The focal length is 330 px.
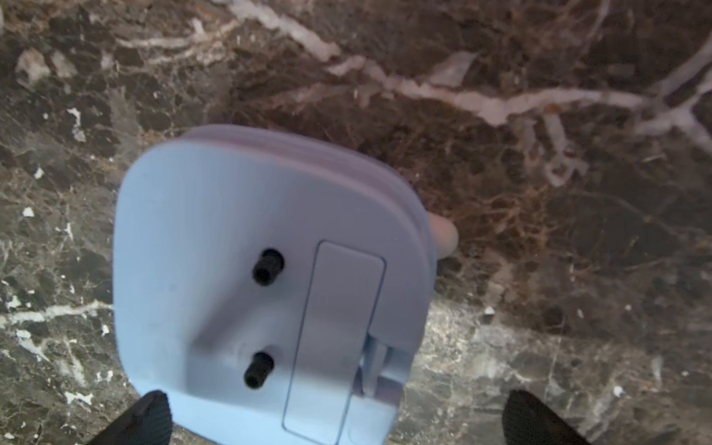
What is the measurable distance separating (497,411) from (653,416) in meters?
0.05

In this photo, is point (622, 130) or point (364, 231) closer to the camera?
point (364, 231)

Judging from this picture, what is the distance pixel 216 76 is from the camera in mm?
111

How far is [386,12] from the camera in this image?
99 mm

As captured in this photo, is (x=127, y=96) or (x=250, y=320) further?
(x=127, y=96)

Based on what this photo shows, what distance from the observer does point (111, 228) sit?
0.443 feet

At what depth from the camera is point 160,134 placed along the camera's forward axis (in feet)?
0.39

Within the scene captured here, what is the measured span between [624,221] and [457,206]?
0.157 feet

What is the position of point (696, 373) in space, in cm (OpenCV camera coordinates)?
(10.9, 4.5, 11.5)

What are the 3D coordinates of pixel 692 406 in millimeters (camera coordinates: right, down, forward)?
(111, 57, 119)

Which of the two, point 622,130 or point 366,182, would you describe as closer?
point 366,182

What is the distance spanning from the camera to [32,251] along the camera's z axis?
0.14m

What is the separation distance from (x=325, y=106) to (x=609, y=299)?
4.28 inches

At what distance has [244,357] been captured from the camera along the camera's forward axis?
0.304 ft

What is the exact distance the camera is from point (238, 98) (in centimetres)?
11.2

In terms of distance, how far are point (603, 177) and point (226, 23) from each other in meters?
0.13

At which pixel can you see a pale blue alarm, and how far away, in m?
(233, 281), 0.086 m

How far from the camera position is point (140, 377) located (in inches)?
3.98
